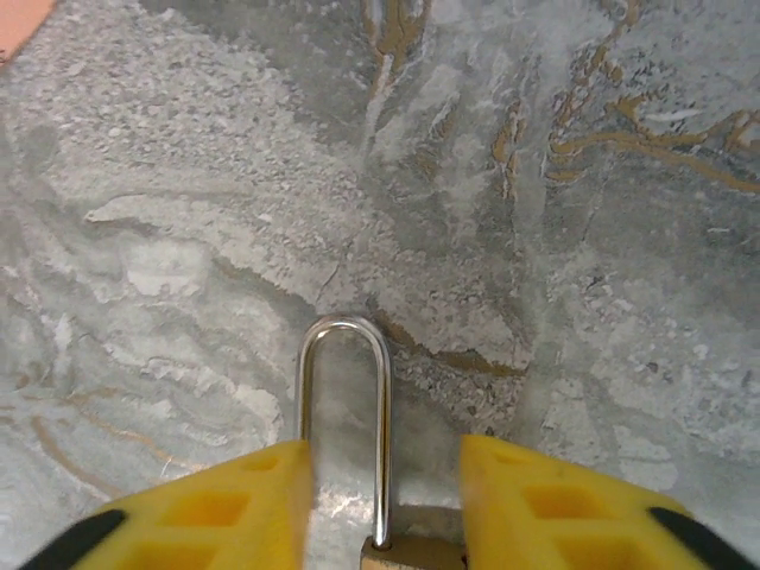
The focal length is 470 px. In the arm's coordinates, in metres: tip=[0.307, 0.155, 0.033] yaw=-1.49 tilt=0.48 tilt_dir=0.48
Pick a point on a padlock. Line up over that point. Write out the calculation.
Padlock: at (386, 551)
Where the gripper would land: (401, 431)
Gap right in the picture ~ -0.003 m
Gap up in the picture ~ -0.029 m
Picture right, in the arm's axes = (cos(yaw), sin(yaw)) = (cos(-1.49), sin(-1.49)) = (0.081, -0.997)
Picture up, in the arm's axes = (-sin(yaw), cos(yaw)) = (0.997, 0.081)
Move = gap right * picture right + gap up * picture up = -0.003 * (0.081, -0.997) + (-0.029) * (0.997, 0.081) = (-0.029, 0.001) m
Target = tip + move = (0.307, 0.155) + (-0.029, 0.001) = (0.278, 0.156) m
Distance to move = sqrt((-0.029)**2 + 0.001**2) = 0.029 m
Lined up before moving (within 0.02 m)? 0.029 >= 0.02, so no
